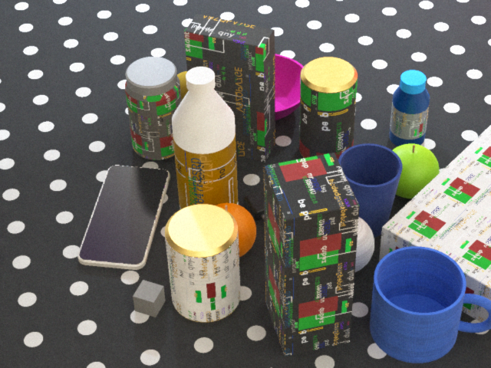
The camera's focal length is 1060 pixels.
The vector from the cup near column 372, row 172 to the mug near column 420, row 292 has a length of 0.15 m.
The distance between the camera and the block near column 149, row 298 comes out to 1.11 m.
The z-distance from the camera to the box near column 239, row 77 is 1.22 m.
